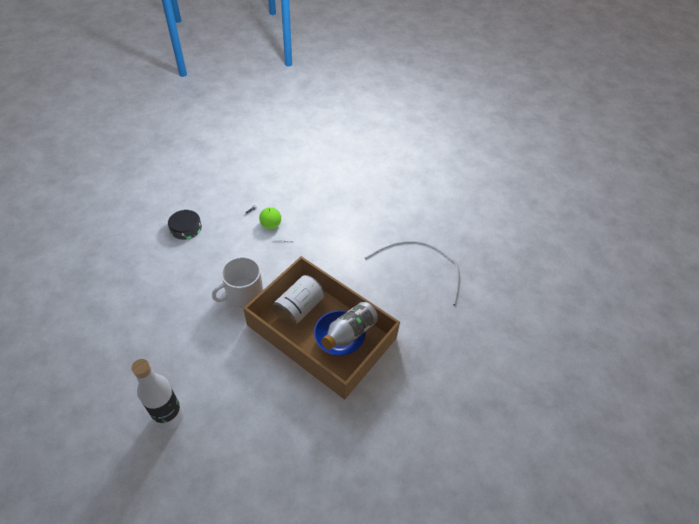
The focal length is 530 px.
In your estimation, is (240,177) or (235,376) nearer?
(235,376)

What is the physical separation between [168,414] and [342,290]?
47.2 centimetres

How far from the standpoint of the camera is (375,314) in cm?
121.0

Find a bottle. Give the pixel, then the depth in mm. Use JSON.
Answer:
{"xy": [350, 326], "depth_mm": 1154}

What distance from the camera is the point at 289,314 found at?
122.0 centimetres

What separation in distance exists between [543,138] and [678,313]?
70.8cm

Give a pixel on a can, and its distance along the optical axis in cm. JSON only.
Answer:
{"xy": [184, 224], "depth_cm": 141.4}

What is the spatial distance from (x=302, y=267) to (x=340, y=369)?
0.28 meters

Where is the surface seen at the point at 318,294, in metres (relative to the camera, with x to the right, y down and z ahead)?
(-0.074, 0.078, 1.268)

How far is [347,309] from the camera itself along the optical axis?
130.9cm

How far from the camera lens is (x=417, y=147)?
170.5 cm

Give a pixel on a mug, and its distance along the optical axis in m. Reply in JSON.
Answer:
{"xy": [239, 277], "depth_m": 1.345}

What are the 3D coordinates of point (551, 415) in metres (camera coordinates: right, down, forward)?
(0.444, 0.337, 1.166)

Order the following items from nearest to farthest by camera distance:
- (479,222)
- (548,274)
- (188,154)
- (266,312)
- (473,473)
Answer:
(473,473) < (266,312) < (548,274) < (479,222) < (188,154)

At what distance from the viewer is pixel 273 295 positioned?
4.250 feet

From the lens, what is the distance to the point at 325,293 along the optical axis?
52.64 inches

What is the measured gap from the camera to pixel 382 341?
1176 millimetres

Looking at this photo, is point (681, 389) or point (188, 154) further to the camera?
point (188, 154)

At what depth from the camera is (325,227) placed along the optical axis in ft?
4.84

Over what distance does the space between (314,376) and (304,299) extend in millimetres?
180
